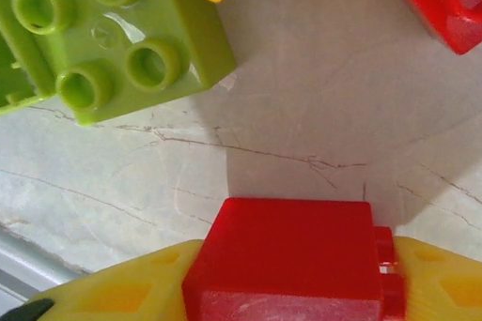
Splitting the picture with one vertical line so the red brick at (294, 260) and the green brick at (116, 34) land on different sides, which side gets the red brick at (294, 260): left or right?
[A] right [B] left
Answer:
A
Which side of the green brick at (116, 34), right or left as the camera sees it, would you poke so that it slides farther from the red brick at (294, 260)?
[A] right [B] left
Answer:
A
